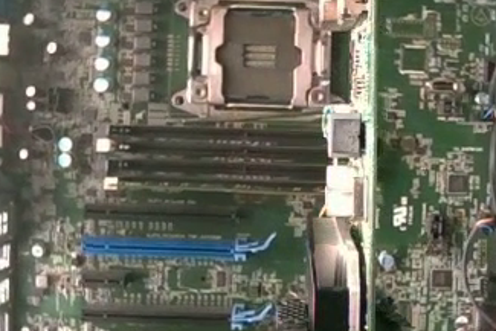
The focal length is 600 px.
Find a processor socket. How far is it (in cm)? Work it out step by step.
Pixel: (257, 51)
Edge pixels: (188, 54), (328, 54)
Size in the image = 328 - 188 = 140 px
Real size ≈ 8.3 cm
Distance = focal length · real size / size in the image = 600 · 8.3 / 140 = 35.6 cm
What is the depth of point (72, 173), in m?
0.36
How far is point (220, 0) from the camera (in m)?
0.36
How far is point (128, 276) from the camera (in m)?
0.36
